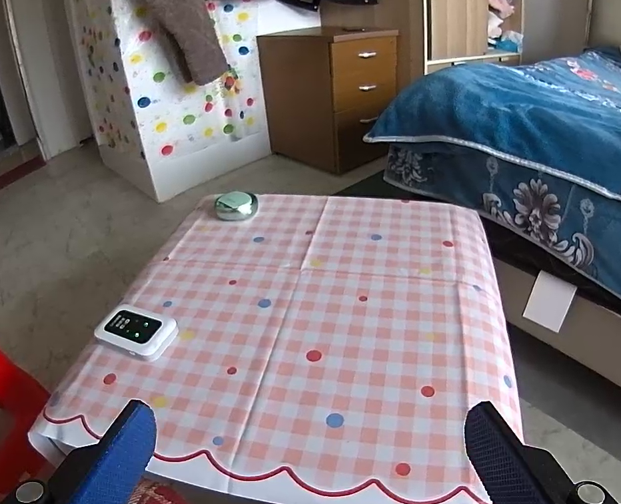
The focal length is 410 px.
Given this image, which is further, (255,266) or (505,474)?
(255,266)

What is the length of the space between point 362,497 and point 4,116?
5125mm

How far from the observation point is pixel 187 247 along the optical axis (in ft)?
1.862

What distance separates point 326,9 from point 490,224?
1525 mm

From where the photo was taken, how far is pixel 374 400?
339 millimetres

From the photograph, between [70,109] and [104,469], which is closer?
[104,469]

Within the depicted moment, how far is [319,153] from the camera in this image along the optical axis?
169.5cm

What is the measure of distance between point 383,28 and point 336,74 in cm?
36.0

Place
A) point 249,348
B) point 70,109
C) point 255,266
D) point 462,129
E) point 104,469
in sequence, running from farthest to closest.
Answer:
point 70,109, point 462,129, point 255,266, point 249,348, point 104,469

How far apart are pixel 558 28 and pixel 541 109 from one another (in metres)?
2.078

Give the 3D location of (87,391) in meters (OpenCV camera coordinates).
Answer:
(-0.231, 0.138, 0.361)

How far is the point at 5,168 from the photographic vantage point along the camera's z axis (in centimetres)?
271.4

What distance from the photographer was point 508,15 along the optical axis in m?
1.855

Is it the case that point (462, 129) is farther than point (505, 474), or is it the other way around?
point (462, 129)

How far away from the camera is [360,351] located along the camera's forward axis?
38.8cm

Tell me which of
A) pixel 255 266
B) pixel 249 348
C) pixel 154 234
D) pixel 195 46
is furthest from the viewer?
pixel 154 234

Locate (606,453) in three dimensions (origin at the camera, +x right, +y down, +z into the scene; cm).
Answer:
(62.2, 39.8, 61.6)

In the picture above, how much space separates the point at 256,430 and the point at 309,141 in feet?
4.975

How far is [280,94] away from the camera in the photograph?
1704 mm

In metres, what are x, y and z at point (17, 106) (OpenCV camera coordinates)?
(-2.821, -1.513, 3.084)

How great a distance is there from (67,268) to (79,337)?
427 millimetres

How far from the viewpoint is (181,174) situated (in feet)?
5.459

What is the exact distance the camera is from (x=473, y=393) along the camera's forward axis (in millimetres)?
335
